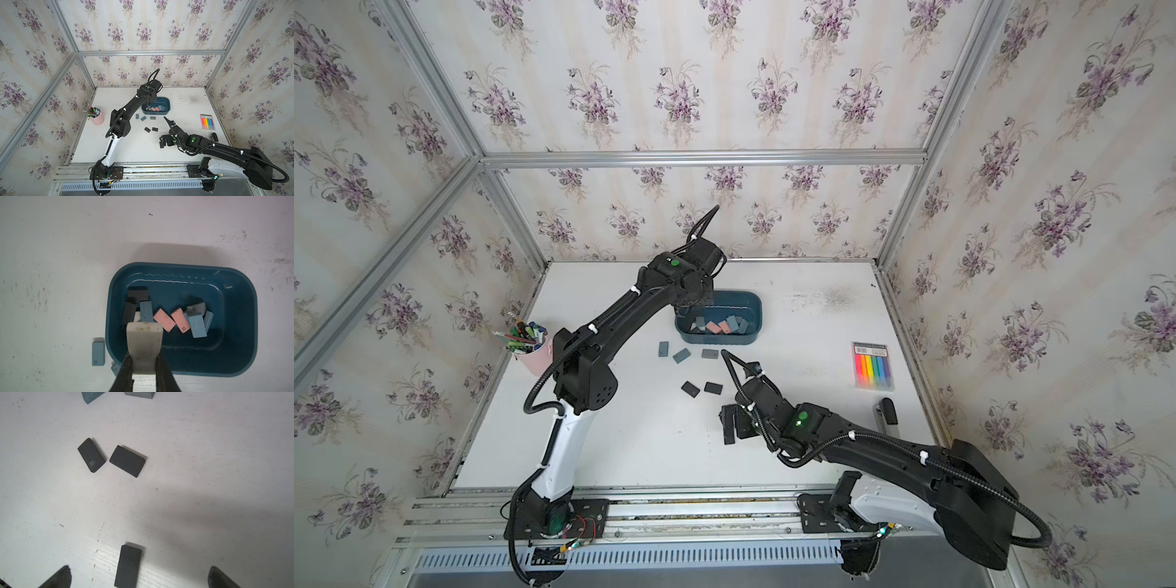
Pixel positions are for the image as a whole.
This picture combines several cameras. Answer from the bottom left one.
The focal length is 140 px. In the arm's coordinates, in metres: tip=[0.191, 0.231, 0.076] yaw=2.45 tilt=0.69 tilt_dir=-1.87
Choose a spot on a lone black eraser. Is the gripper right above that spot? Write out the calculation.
Lone black eraser: at (128, 569)
Where the gripper would land: (156, 551)
Offset right in the image ~ -0.032 m
Offset up in the image ~ -0.018 m
Image right, in the arm's axes = (cos(yaw), sin(yaw)) = (cos(2.45), sin(2.45)) = (-0.770, 0.638)
Image up, in the arm's axes = (-sin(yaw), cos(yaw)) = (-0.638, -0.770)
Move = offset right * image right + offset up * image up = -0.032 * (-0.770, 0.638) + (-0.018) * (-0.638, -0.770) = (0.036, -0.007) m
Target = tip + move = (0.191, 0.231) + (0.036, -0.007) = (0.227, 0.224) m
Length of the move = sqrt(0.036**2 + (-0.007)**2) = 0.037 m
Lined up (within 0.02 m)? 0.037 >= 0.02, so no
